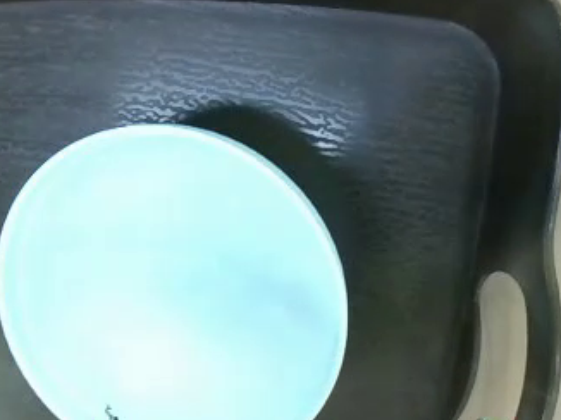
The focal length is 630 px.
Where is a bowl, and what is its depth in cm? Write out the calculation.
Position in the image: (171, 293)
Opposite edges: (8, 211), (336, 380)
Span in the image = √((336 − 8)² + (380 − 211)²) = 369 px
Real span ≈ 11.1 cm
Distance = focal length × real span / span in the image = 630 × 11.1 / 369 = 19.0 cm
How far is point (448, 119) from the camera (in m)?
0.21
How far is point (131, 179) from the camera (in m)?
0.17
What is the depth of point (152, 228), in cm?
18.1
